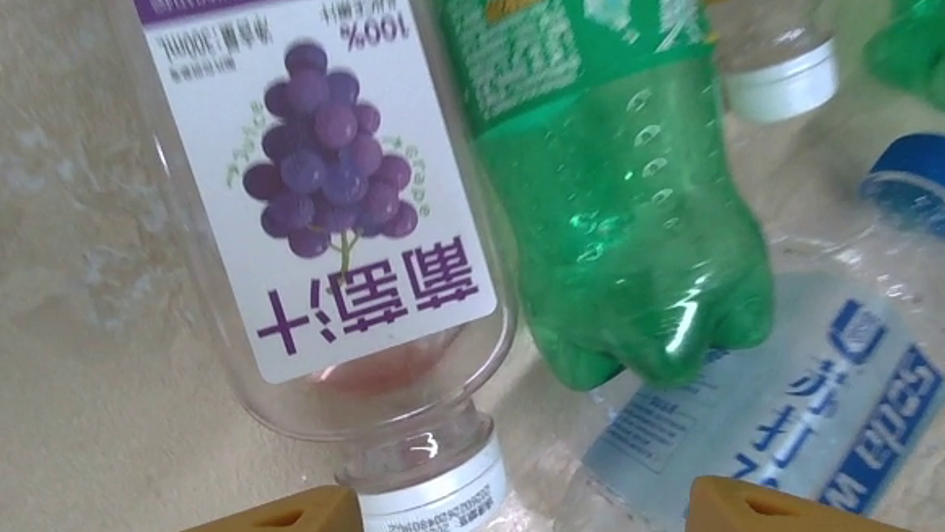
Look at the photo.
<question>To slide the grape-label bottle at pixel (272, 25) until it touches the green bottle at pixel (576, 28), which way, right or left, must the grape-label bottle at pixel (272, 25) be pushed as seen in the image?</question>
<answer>right</answer>
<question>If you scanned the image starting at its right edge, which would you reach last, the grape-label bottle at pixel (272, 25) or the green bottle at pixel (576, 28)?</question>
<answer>the grape-label bottle</answer>
